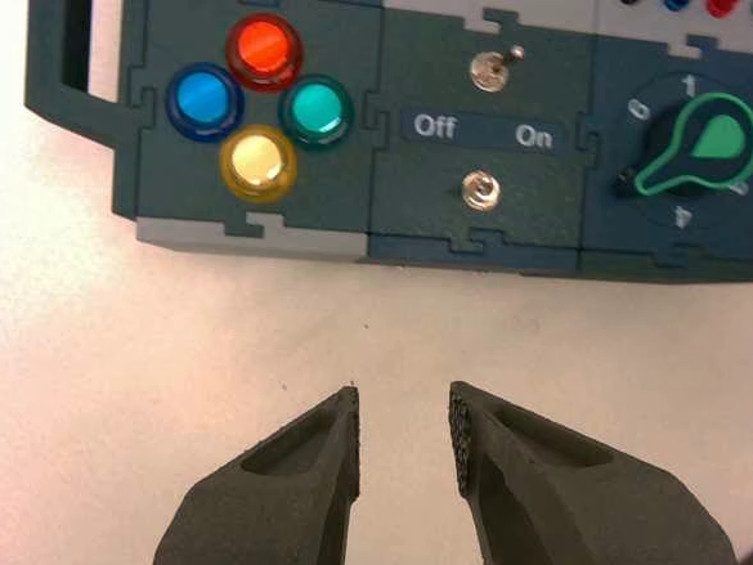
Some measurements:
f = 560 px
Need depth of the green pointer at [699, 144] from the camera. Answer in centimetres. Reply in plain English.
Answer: 24.2 cm from the camera.
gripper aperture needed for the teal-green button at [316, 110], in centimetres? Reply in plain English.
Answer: It's about 3.0 cm across.
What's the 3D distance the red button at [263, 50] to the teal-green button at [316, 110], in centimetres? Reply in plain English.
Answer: About 3.2 cm.
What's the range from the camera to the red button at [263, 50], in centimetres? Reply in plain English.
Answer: About 23.1 cm.
